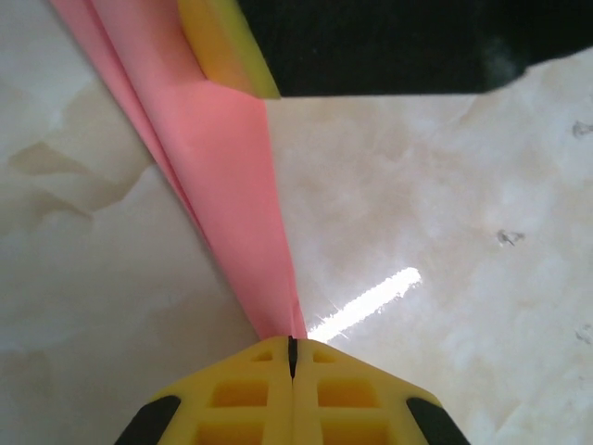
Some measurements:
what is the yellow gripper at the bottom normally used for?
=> it's normally used for grabbing and holding things.
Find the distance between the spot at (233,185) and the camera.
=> It's roughly 8.8 centimeters from the lens.
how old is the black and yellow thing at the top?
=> can't tell from the photo
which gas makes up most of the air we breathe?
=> nitrogen
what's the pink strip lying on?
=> it's lying on a shiny, cream-coloured surface with a marble look.
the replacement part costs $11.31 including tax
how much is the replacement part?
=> it costs $11.31 including tax.
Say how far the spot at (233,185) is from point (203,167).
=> Approximately 0.8 centimeters.
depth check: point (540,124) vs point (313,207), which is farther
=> That's point (540,124).
